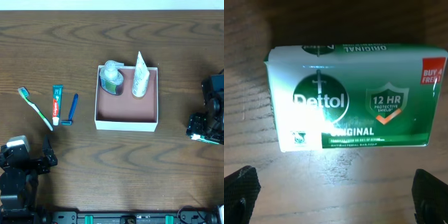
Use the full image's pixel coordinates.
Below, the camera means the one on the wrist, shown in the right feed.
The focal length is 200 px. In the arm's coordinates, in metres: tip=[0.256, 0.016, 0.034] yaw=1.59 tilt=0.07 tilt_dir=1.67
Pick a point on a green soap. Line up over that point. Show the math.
Green soap: at (356, 96)
Where the gripper would land: (329, 154)
Gap right in the image ≈ 0.014 m
Gap up in the image ≈ 0.037 m
Image right, in the arm's axes = (cos(yaw), sin(yaw)) = (cos(1.59), sin(1.59)) = (-0.019, 1.000)
Image up, in the arm's axes = (-sin(yaw), cos(yaw)) = (-1.000, -0.019)
Move = gap right × image right + gap up × image up = 0.014 × (-0.019, 1.000) + 0.037 × (-1.000, -0.019) = (-0.037, 0.013) m
Goal = tip + move = (0.256, 0.016) + (-0.037, 0.013) = (0.219, 0.029) m
Distance to move = √((-0.037)² + 0.013²) = 0.039 m
Lined up already (within 0.02 m)? 0.039 ≥ 0.02, so no
